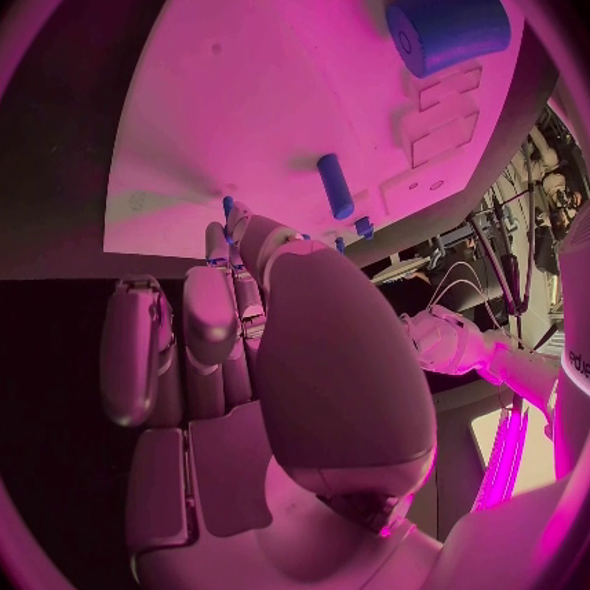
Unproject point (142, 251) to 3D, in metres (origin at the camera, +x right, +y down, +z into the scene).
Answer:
(-0.162, -0.037, 0.155)

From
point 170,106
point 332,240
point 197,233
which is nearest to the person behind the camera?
point 170,106

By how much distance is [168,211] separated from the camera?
0.409ft

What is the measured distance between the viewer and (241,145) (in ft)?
0.329

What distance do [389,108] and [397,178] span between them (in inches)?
3.80

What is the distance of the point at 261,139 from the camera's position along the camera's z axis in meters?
0.101

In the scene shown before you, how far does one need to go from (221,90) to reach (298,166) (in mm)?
77

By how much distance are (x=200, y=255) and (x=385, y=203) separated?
0.821 ft

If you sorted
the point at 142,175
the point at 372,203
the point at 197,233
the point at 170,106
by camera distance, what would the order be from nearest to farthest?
the point at 170,106 < the point at 142,175 < the point at 197,233 < the point at 372,203

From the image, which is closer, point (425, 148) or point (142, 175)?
point (142, 175)

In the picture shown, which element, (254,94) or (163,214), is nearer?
(254,94)

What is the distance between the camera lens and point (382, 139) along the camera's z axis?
0.410ft

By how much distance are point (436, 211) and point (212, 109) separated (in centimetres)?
45.3

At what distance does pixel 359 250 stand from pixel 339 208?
37.6 centimetres

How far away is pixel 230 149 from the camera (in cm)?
9.9

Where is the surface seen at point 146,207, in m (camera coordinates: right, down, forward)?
(-0.114, -0.054, 0.109)

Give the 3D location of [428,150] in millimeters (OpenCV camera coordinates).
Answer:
(117, -98, 118)

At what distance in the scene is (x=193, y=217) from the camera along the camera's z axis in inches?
5.65

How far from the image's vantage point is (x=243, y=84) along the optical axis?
66mm

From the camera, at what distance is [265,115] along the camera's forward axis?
8.7 centimetres

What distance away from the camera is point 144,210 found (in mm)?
110

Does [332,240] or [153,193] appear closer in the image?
[153,193]
